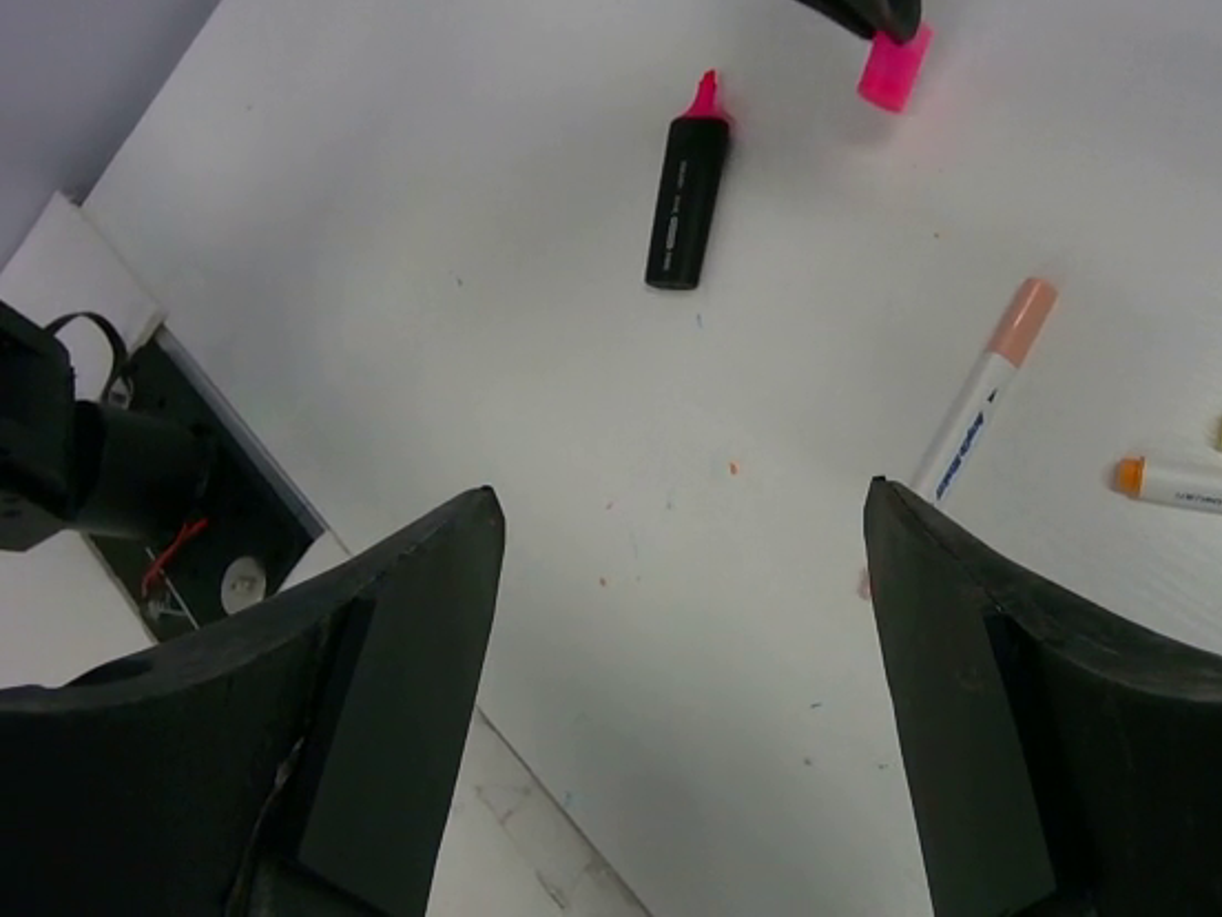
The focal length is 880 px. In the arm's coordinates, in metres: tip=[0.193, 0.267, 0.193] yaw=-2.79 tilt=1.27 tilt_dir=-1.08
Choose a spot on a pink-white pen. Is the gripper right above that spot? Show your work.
Pink-white pen: pixel (1034, 297)
Going straight down, the gripper lands at: (909, 612)
Gap right in the image ≈ 0.055 m
Gap up in the image ≈ 0.099 m
Image right, in the arm's axes = (cos(yaw), sin(yaw)) = (cos(-2.79), sin(-2.79)) = (-0.939, -0.344)
Image up, in the arm's axes = (-sin(yaw), cos(yaw)) = (0.344, -0.939)
Move = gap right × image right + gap up × image up = 0.055 × (-0.939, -0.344) + 0.099 × (0.344, -0.939) = (-0.018, -0.112) m
Target = tip + move = (0.193, 0.267) + (-0.018, -0.112) = (0.175, 0.155) m
Length of the move = √((-0.018)² + (-0.112)²) = 0.113 m
Lined up (within 0.02 m)? 0.113 ≥ 0.02, so no
